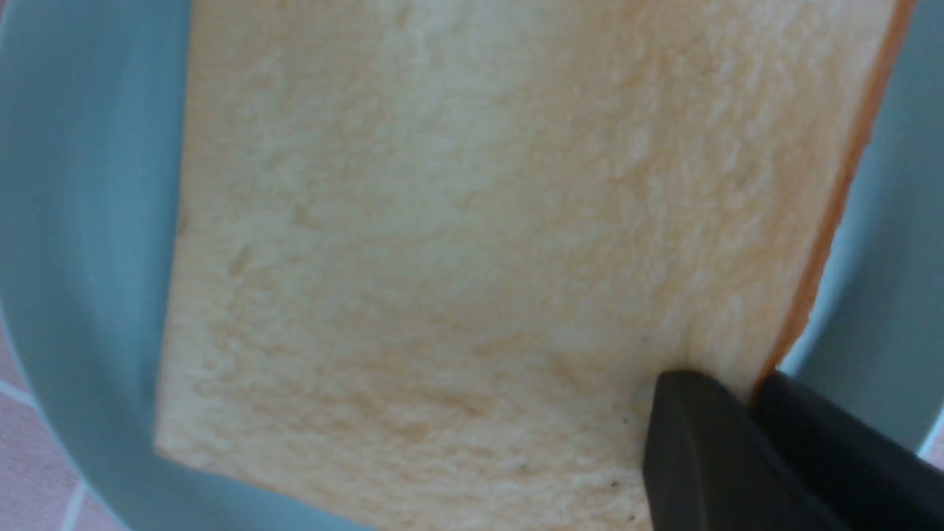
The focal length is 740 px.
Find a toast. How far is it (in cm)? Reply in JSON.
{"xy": [528, 130], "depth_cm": 10.8}
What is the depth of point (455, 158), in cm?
11.1
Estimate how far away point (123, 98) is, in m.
0.154
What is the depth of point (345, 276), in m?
0.116
